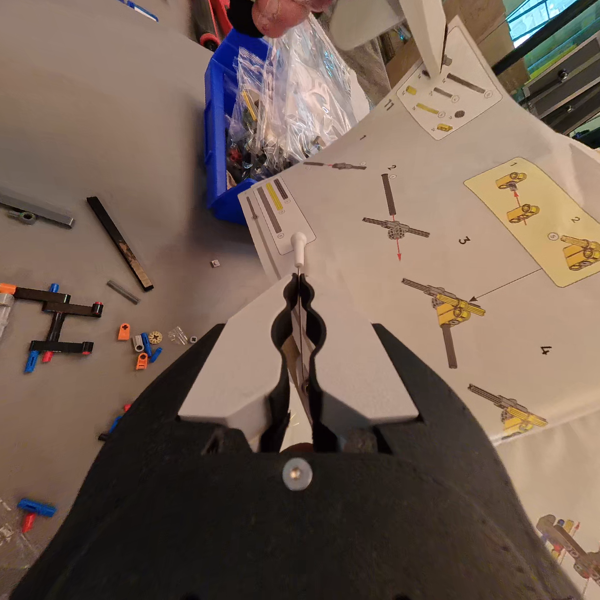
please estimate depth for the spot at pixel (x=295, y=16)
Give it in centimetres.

17.7 cm

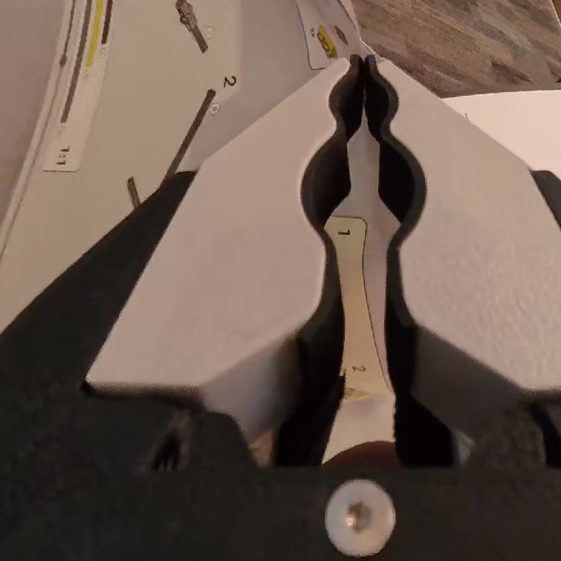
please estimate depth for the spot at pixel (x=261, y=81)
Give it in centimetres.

32.6 cm

